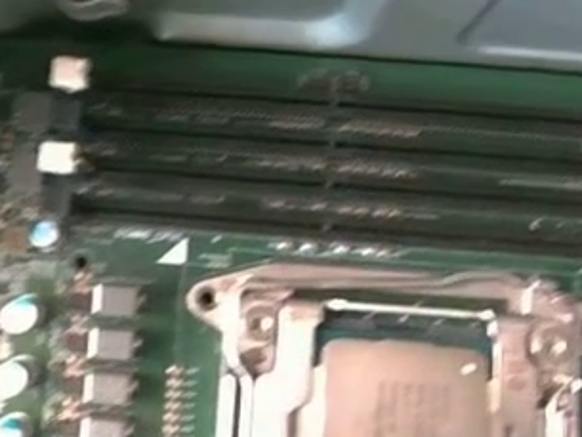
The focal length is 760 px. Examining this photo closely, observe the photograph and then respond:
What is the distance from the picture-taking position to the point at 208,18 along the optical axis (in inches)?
7.30

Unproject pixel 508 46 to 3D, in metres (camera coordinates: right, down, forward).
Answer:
(0.052, -0.042, 0.188)

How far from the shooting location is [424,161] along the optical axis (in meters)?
0.191

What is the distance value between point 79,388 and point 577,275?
0.124 metres

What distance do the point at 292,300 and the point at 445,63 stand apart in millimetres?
72

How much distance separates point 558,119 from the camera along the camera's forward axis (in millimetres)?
194

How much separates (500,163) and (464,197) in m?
0.012

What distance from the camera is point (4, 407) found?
7.13 inches

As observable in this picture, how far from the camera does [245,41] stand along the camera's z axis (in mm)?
192

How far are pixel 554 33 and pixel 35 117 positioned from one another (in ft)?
0.412

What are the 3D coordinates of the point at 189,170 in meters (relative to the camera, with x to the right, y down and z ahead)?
(-0.025, -0.012, 0.186)

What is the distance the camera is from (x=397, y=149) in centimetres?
19.1

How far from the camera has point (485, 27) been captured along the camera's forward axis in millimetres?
174

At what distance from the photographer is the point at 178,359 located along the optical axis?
185 mm
